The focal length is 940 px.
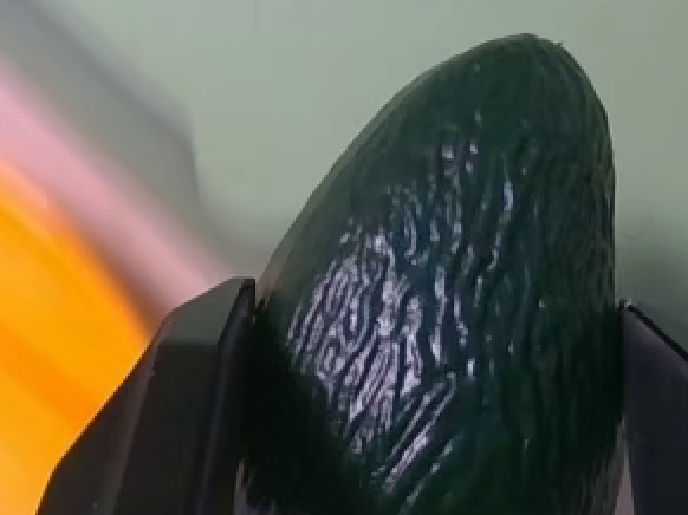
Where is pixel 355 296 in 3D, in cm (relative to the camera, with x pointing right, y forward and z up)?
(0.1, 11.2, -0.5)

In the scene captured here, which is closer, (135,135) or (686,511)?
(686,511)

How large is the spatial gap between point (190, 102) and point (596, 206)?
0.411ft

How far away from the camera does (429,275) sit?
10.9 cm

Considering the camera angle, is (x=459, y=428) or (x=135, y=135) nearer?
(x=459, y=428)

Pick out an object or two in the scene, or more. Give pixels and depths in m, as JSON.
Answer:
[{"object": "dark green textured avocado", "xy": [433, 388], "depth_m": 0.106}]

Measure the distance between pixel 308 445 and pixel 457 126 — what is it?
0.140ft

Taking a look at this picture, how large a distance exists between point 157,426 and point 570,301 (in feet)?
0.17

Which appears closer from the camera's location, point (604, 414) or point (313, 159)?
point (604, 414)

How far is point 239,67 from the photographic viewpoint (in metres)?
0.21

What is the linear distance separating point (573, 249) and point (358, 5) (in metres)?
0.11

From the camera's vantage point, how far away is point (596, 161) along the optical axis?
0.12 m

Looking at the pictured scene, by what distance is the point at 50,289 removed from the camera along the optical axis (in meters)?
0.23

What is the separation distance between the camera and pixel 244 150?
0.708 ft

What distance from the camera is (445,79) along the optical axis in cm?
12.2

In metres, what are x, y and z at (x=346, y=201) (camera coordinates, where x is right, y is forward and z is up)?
(0.000, 0.119, 0.007)

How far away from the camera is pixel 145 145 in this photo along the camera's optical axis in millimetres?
225

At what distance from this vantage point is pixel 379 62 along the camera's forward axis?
0.664 ft
